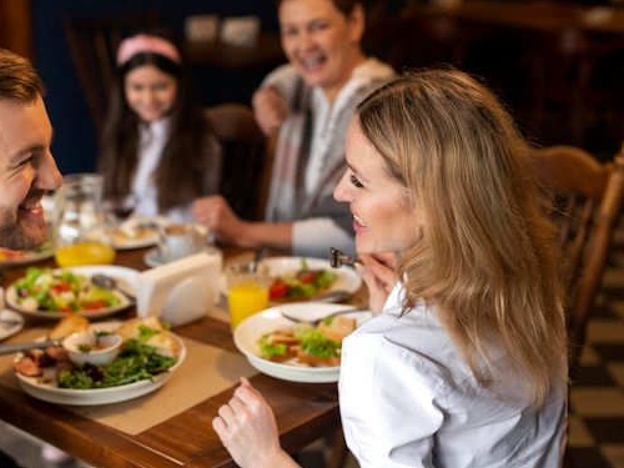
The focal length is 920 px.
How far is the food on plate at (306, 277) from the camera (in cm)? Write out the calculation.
Edges: (271, 301), (326, 267)
Actual size: about 14.4 cm
Apparent size = sqrt((326 - 271)^2 + (301 - 267)^2) = 65 px
Distance from the camera = focal length * actual size / apparent size = 920 * 14.4 / 65 = 203.8 cm
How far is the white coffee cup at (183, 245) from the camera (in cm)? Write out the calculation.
Edges: (158, 243), (207, 243)
Actual size: about 11.2 cm
Apparent size = 207 - 158 = 49 px
Distance from the camera = focal length * actual size / apparent size = 920 * 11.2 / 49 = 210.3 cm
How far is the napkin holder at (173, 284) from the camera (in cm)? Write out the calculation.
Edges: (136, 306), (220, 278)
Actual size: about 17.6 cm
Apparent size = sqrt((220 - 136)^2 + (306 - 278)^2) = 89 px
Distance from the camera = focal length * actual size / apparent size = 920 * 17.6 / 89 = 181.9 cm
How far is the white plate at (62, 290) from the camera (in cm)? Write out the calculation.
Edges: (5, 300), (134, 302)
Actual size: about 27.7 cm
Apparent size = sqrt((134 - 5)^2 + (302 - 300)^2) = 129 px
Distance from the camera = focal length * actual size / apparent size = 920 * 27.7 / 129 = 197.6 cm
